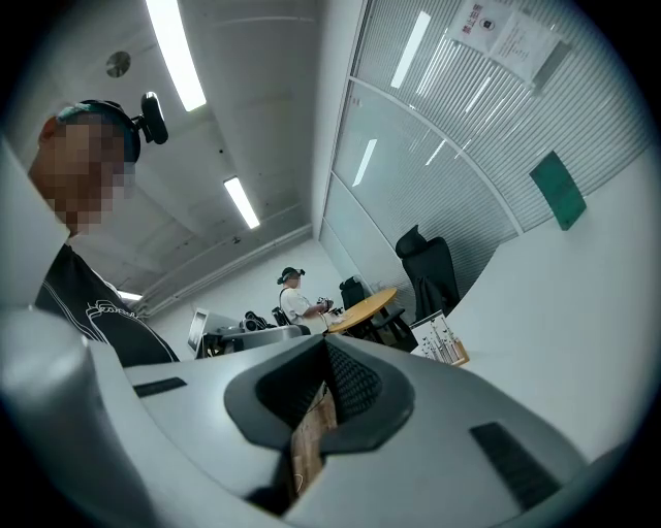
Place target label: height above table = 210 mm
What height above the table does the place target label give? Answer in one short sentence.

The label gives a height of 210 mm above the table.

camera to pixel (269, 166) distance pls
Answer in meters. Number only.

2.58

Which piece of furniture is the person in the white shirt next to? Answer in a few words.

A round, wood-coloured table

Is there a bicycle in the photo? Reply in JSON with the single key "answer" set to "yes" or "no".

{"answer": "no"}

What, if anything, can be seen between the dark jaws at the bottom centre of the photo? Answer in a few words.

A brown, wood-like object

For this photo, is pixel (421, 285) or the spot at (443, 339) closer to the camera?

spot at (443, 339)

